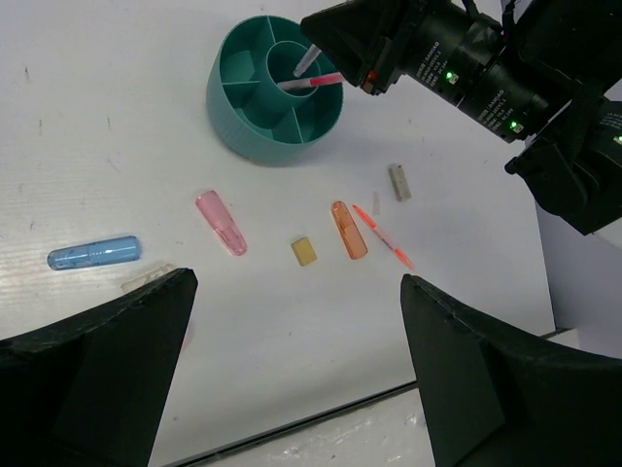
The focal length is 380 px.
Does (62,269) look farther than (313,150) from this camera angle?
No

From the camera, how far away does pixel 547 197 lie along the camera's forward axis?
26.5 cm

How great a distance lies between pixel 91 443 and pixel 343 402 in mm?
474

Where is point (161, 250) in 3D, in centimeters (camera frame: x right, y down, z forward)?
(-16.9, 1.5, 43.1)

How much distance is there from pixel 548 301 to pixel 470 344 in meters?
0.78

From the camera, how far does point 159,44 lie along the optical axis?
1.491ft

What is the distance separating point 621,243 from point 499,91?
0.444 ft

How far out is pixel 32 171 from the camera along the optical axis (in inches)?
15.13

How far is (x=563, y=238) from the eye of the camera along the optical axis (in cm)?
74.1

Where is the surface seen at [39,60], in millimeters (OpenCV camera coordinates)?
(-286, -185, 398)

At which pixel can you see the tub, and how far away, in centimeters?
(275,89), 39.3 centimeters

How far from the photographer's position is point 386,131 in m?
0.59

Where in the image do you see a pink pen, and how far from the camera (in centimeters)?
[313,82], 40.2 centimeters

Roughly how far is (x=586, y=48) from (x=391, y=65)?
0.396ft

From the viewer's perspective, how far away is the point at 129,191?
42.3cm

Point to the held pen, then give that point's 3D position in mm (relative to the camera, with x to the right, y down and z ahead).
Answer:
(303, 63), at (-8, -180, 395)

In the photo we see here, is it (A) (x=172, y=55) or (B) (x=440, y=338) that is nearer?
(B) (x=440, y=338)

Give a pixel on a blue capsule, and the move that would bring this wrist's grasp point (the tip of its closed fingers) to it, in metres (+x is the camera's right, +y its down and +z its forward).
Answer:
(94, 253), offset (-0.217, 0.000, 0.241)

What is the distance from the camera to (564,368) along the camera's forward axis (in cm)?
5.4

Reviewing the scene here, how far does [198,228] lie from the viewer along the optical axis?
0.45 meters

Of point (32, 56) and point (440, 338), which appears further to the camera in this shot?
point (32, 56)
